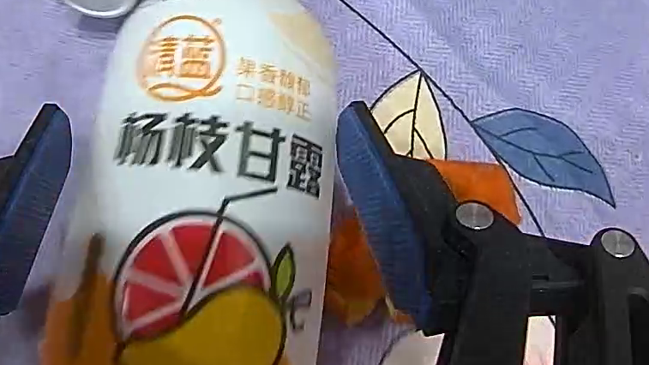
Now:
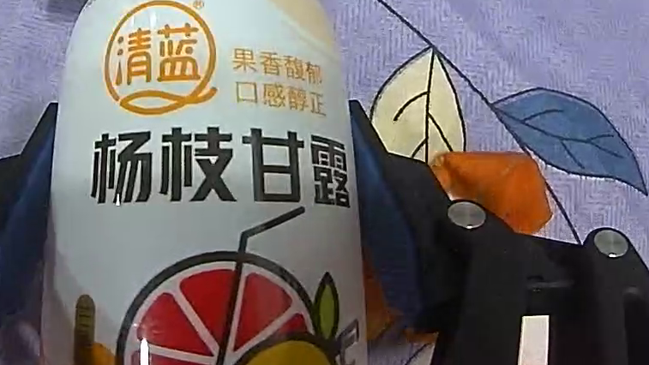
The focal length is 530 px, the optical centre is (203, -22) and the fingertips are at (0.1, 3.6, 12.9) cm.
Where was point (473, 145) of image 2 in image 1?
[453, 155]
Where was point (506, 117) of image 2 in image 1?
[484, 133]
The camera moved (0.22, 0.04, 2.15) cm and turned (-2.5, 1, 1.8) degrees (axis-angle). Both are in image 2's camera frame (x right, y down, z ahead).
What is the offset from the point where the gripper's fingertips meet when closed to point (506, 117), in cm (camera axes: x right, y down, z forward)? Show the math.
Match in image 1: (484, 133)
Lens distortion: large, but it mostly cancels out here
Without the rotation = (484, 133) rotated by (2.5, -1, -1.8) degrees = (473, 98)
Disparity in x = 473 − 506 = -33 px
Pixels from centre = 473 − 203 = 270 px
Depth = (focal length × move right − pixels from centre × move ahead) ÷ disparity = (530 × 0.22 − 270 × 2.15) ÷ (-33) = (116.6 − 580.5) ÷ (-33) = -463.9 ÷ (-33) = 14.1 cm
Right of the camera ≈ 9.5 cm
Down from the camera ≈ 4.3 cm
From the fingertips = (right, down, depth) − fingertips = (9.5, 4.3, 14.1) − (0.1, 3.6, 12.9) = (9.4, 0.7, 1.2) cm
Between the fingers? no
